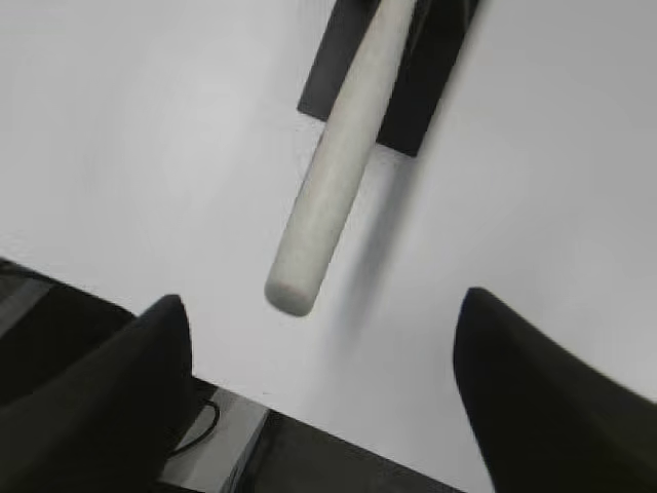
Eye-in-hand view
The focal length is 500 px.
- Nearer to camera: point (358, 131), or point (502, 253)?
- point (358, 131)
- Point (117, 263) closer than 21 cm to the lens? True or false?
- false
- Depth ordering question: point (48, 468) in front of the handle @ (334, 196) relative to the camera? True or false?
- true
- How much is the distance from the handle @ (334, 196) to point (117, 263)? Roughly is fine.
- 21 cm
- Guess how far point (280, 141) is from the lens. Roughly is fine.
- 31 cm
